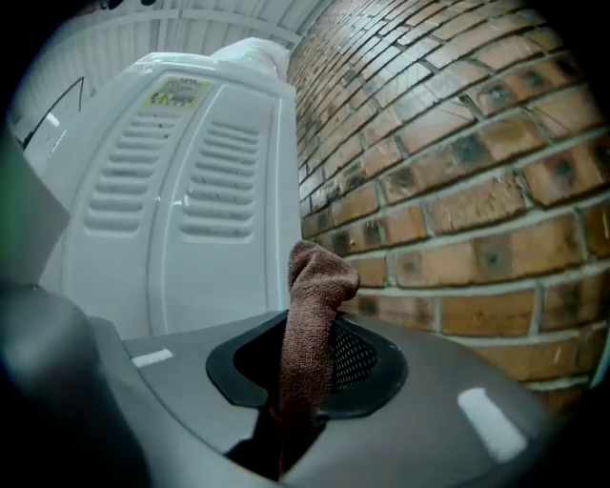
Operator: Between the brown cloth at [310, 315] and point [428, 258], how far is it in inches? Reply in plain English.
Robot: Taking depth into account, point [428, 258] and the brown cloth at [310, 315] are 6.4 in apart.
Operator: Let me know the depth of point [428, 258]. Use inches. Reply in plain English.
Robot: The camera is separated from point [428, 258] by 5.8 in.
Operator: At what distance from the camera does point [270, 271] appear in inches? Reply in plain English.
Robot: In this image, the depth of point [270, 271] is roughly 4.3 in.
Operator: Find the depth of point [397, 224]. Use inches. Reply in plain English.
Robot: The camera is separated from point [397, 224] by 7.3 in.
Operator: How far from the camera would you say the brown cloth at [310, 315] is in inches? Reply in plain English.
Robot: Along the camera's viewing axis, the brown cloth at [310, 315] is 3.4 in out.
